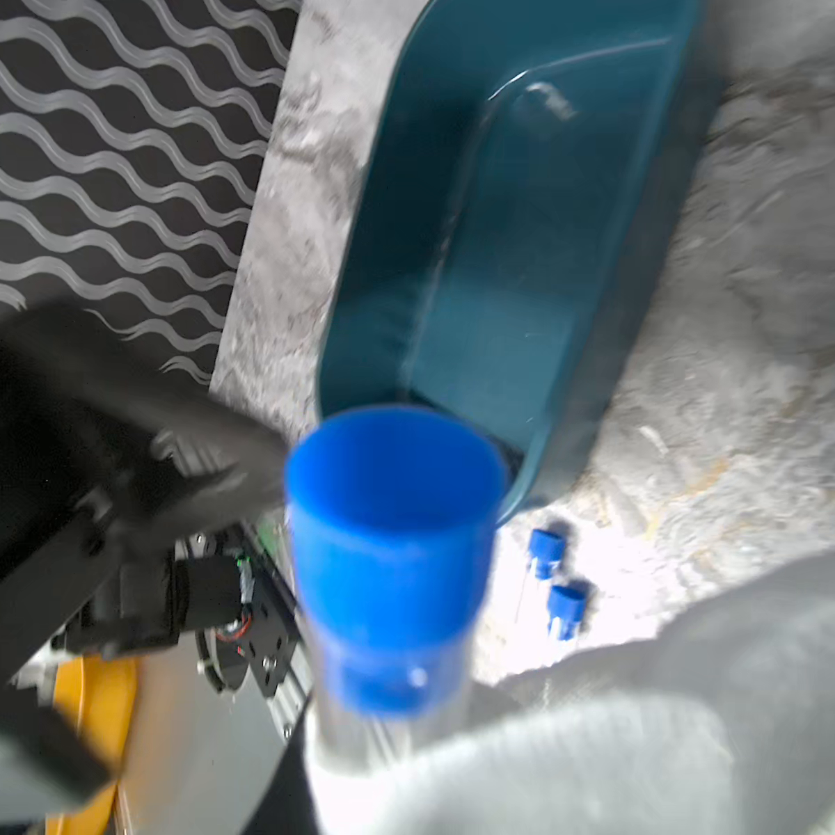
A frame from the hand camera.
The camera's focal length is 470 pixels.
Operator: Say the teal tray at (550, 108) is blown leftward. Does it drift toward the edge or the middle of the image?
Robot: The middle.
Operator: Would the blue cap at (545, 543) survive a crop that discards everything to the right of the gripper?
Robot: No.
